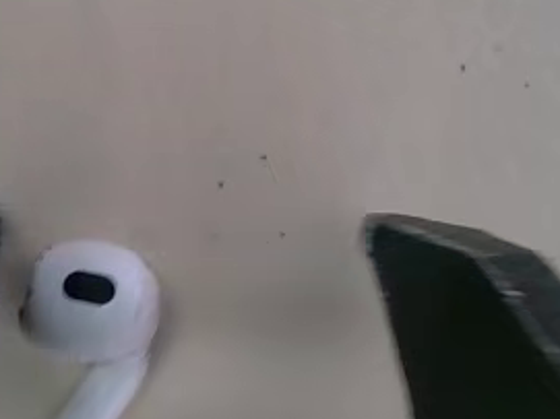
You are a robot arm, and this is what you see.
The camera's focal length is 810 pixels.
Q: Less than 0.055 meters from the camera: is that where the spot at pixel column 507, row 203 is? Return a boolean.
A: false
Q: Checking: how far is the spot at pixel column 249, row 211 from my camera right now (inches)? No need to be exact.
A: 4 inches
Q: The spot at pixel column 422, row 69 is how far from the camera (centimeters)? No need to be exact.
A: 11 centimeters
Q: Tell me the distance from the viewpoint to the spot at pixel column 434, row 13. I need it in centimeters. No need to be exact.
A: 11 centimeters
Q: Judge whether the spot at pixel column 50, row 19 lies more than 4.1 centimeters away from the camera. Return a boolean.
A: true
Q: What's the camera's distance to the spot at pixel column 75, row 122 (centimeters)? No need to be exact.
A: 10 centimeters
